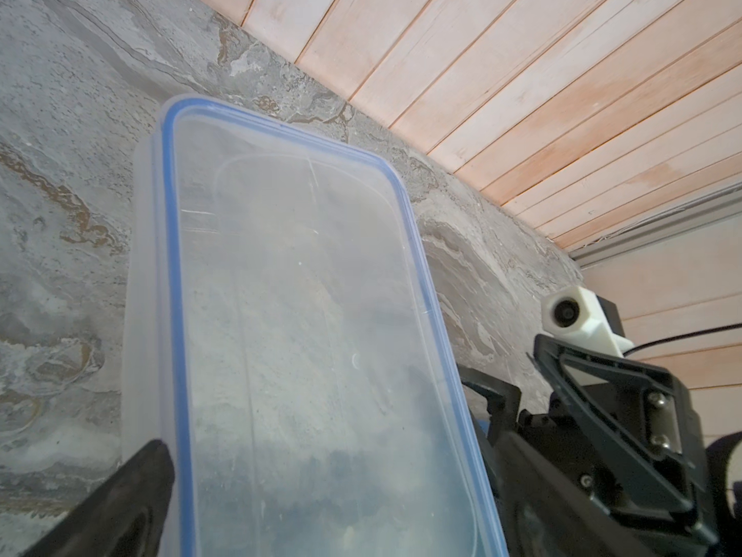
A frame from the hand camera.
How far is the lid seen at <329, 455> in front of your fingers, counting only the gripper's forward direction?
The approach-axis offset between the TCP and the lid seen at <329, 455> is 81mm.
